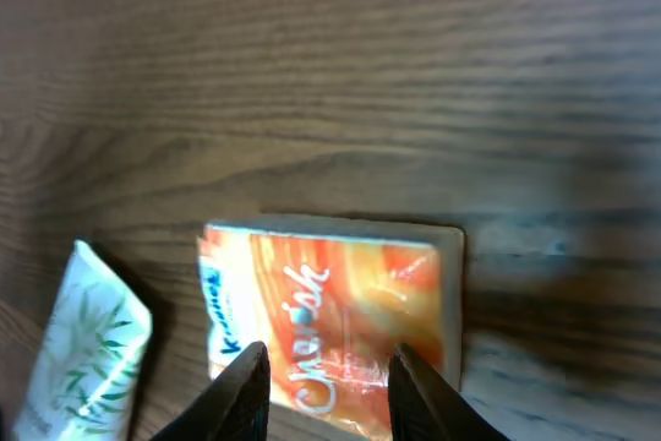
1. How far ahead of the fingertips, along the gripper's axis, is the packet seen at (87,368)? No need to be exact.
0.05 m more.
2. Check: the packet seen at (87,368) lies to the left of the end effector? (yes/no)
Yes
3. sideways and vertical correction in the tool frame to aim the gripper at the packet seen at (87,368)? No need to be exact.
The gripper should go 0.10 m to the left and 0.05 m down.
